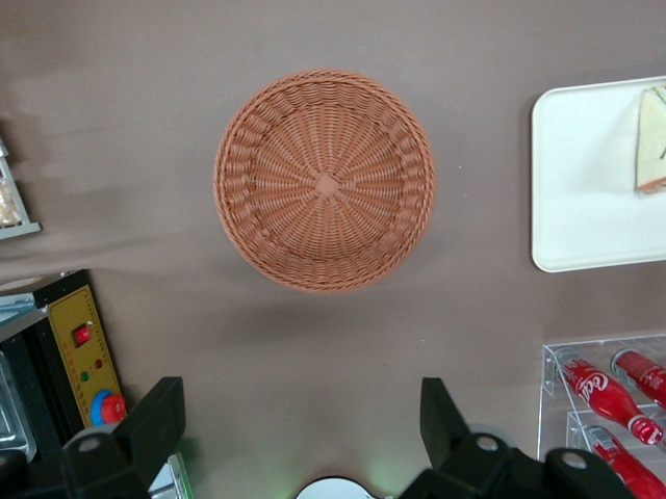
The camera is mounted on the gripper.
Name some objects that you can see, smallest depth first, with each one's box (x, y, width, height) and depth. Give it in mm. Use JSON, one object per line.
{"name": "black and yellow oven", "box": [0, 270, 125, 188], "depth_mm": 517}
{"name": "red soda bottle", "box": [584, 426, 82, 73], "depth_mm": 526}
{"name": "red soda bottle", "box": [556, 348, 108, 97], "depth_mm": 537}
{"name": "gray rack", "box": [0, 139, 41, 101], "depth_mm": 566}
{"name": "round wicker basket", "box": [214, 70, 221, 222], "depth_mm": 579}
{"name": "white rectangular tray", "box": [532, 76, 134, 196], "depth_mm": 598}
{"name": "red soda bottle", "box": [611, 349, 55, 60], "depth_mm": 622}
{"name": "clear plastic bin", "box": [538, 334, 128, 147], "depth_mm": 678}

